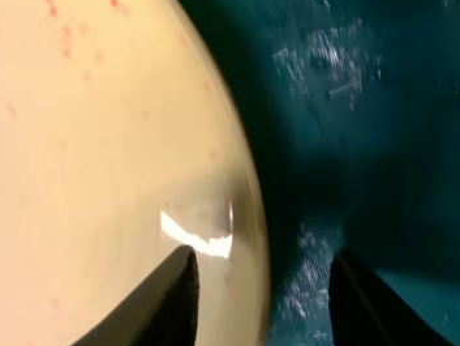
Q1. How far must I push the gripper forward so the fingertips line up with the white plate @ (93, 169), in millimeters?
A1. About 23 millimeters, forward only.

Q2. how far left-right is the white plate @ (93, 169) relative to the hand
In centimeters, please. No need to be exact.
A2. 4 centimeters to the left, approximately.

